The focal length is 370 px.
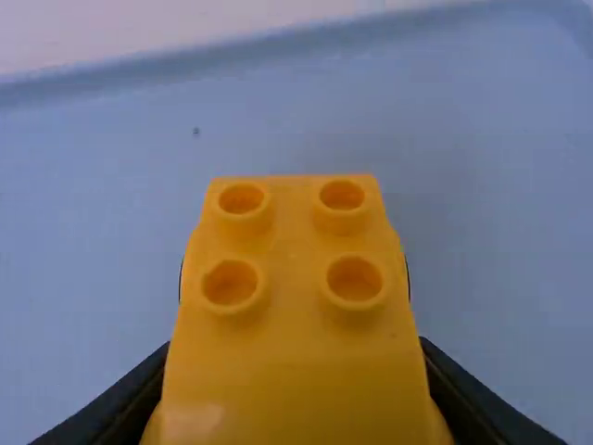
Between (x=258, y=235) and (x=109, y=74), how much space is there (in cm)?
12.3

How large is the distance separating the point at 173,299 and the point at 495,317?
12.4 cm

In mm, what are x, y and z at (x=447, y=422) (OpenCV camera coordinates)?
(27, 35, 64)

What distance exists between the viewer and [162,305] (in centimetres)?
13.8

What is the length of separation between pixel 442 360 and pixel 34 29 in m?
0.201

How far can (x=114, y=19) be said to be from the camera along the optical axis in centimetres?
15.9

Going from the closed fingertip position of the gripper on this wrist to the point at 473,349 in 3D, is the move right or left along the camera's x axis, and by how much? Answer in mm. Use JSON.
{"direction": "right", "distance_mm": 65}

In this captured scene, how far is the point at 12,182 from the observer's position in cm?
14.3

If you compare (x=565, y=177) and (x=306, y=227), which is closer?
(x=306, y=227)

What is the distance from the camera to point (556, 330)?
0.462 feet

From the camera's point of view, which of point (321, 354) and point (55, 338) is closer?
point (321, 354)

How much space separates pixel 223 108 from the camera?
0.500ft

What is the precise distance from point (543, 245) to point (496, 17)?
107mm

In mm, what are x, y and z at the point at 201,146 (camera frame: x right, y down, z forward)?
(-39, -33, 149)

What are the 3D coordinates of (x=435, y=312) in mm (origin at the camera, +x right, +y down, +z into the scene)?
(52, 33, 138)

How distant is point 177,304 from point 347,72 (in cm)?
12.0

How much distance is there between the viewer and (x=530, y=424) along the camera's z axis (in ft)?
0.181

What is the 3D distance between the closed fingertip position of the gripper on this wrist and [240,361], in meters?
0.036

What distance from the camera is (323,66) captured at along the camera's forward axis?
158 millimetres

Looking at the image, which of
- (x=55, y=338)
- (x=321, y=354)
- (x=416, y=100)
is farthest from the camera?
(x=416, y=100)

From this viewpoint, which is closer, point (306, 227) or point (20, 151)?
point (306, 227)

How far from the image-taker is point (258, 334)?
6.6 centimetres

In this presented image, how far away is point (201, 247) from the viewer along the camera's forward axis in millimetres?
78

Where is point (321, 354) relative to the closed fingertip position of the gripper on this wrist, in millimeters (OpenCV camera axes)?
(3, -13, -32)

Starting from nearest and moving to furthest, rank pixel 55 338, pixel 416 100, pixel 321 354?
pixel 321 354 < pixel 55 338 < pixel 416 100

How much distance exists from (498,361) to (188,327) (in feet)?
0.397

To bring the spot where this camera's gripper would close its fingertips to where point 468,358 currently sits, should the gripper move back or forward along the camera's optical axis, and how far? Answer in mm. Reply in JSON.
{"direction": "forward", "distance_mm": 42}
